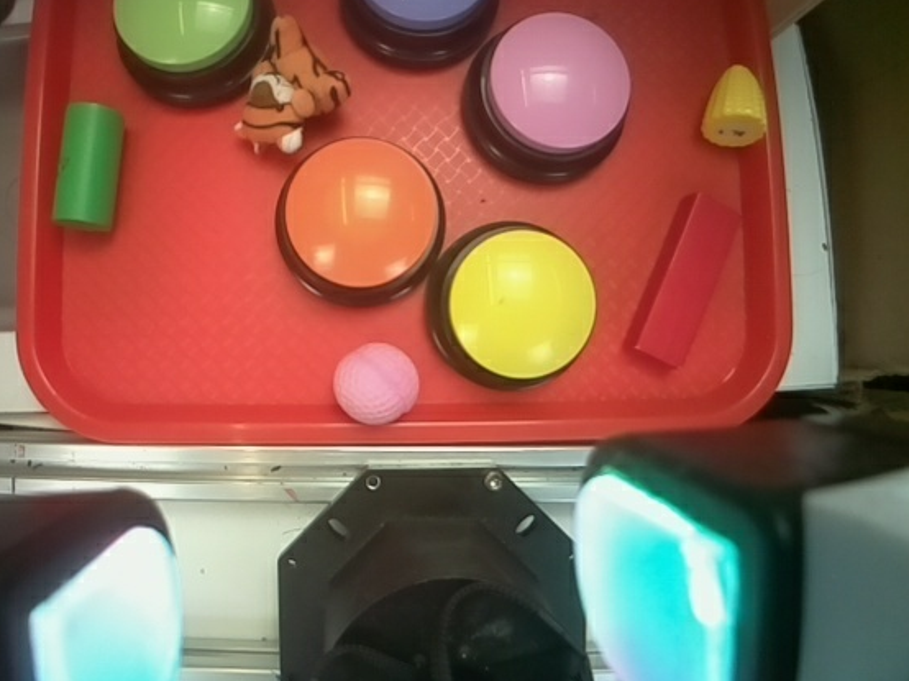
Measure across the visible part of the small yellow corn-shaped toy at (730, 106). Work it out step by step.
Real size ≈ 3.0 cm
Edge pixels: (706, 106), (765, 106)
Size in pixels = 765 - 706 = 59 px
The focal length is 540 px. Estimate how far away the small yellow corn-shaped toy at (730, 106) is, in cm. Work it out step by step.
Depth = focal length · real size / size in pixels = 540 · 3.0 / 59 = 27.5 cm
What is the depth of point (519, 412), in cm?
27.9
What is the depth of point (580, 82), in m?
0.258
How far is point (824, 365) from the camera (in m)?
0.298
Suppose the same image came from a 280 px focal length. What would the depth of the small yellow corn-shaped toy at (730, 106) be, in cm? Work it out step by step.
Depth = focal length · real size / size in pixels = 280 · 3.0 / 59 = 14.2 cm
